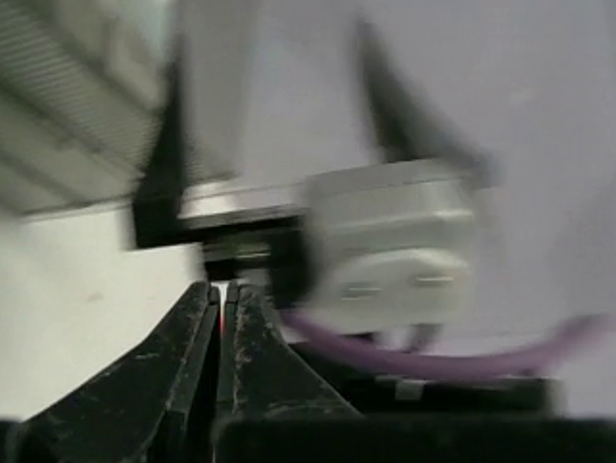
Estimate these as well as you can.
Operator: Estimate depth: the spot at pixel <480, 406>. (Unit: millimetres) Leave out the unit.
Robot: 281
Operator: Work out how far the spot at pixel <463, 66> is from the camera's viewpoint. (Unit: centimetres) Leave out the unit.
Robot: 61.3
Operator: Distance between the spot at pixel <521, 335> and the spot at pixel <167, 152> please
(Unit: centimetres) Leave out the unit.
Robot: 70.8
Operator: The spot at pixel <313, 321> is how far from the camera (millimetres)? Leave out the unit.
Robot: 227
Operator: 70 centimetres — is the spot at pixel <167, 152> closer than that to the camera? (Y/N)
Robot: Y
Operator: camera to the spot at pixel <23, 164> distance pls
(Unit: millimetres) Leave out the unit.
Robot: 409
